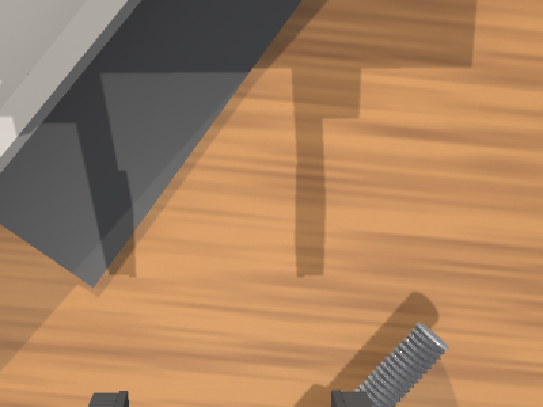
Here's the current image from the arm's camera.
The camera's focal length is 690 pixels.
- Range to the bolt at [378, 390] in cm?
- 20.0 cm.
- Could you check if the spot at pixel [497, 269] is closer to the camera than 30 cm?
- Yes.
- Is distance camera to the spot at pixel [519, 113] smaller than 30 cm?
- Yes.
